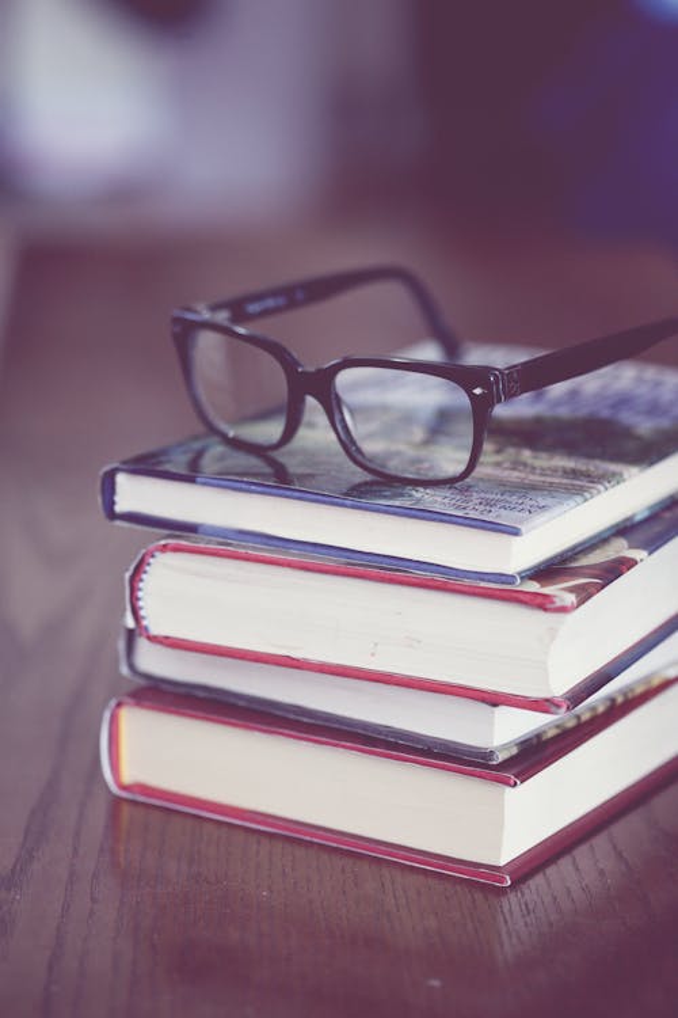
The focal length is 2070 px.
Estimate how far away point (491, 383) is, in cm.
65.8
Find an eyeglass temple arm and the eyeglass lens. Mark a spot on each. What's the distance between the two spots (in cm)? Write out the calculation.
Eyeglass temple arm: at (332, 289), depth ≈ 81.2 cm
Eyeglass lens: at (407, 421), depth ≈ 74.1 cm
Gap across the image ≈ 6.1 cm
Depth gap = 81.2 − 74.1 = 7.1 cm
Straight-line distance = √(gap across the image² + depth gap²) = √(6.1² + 7.1²) = 9.4 cm
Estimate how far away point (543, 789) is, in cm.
64.9
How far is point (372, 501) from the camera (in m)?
0.637
